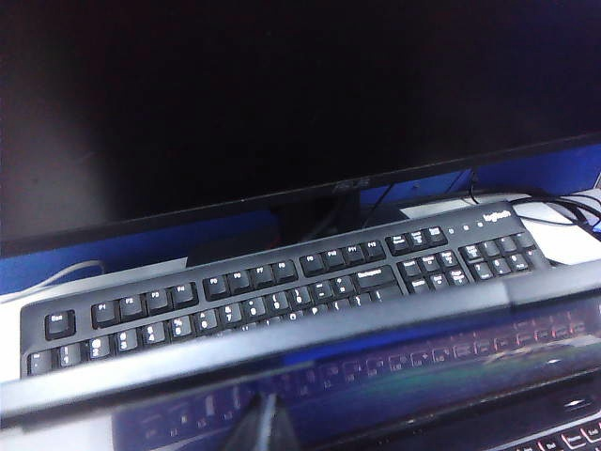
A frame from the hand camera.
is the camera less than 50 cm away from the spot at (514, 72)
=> yes
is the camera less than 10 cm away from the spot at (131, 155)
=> no
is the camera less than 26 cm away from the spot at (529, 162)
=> no
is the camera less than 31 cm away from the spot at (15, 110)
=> yes
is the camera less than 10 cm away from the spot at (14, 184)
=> no
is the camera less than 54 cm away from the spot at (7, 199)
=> yes
